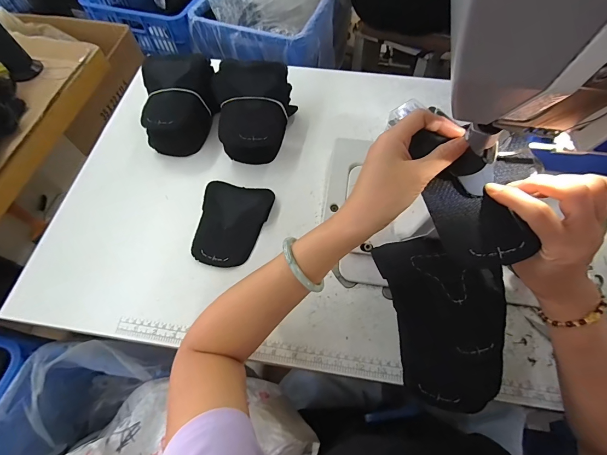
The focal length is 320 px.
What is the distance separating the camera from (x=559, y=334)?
31.4 centimetres

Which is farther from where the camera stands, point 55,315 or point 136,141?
point 136,141

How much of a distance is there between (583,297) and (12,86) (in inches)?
35.67

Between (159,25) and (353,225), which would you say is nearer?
(353,225)

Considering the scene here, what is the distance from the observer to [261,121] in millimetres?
502

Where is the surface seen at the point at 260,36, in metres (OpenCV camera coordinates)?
(-0.132, -0.582, 0.975)

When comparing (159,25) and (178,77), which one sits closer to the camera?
(178,77)

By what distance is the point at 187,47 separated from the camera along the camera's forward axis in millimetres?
1092

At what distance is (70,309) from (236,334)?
258mm

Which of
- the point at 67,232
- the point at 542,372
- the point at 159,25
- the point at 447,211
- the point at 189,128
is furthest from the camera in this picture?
the point at 159,25

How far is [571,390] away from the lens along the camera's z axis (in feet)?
1.056

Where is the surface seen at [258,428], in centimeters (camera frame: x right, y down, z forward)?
(-5.8, 25.5, 40.5)

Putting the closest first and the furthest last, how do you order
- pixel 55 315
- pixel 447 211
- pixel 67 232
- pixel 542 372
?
pixel 447 211
pixel 542 372
pixel 55 315
pixel 67 232

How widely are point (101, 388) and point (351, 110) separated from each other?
779 millimetres

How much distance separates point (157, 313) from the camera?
1.378ft

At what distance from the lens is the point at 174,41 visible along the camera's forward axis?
1.083m

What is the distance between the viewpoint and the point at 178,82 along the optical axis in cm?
50.4

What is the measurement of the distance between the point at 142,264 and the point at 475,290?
42.3cm

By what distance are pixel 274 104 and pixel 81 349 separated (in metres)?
0.530

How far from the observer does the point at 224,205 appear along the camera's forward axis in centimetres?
48.3

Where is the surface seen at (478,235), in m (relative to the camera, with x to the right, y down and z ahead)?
(0.148, 0.007, 0.271)

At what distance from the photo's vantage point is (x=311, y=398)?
0.532 m

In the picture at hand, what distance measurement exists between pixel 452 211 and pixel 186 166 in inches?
16.31
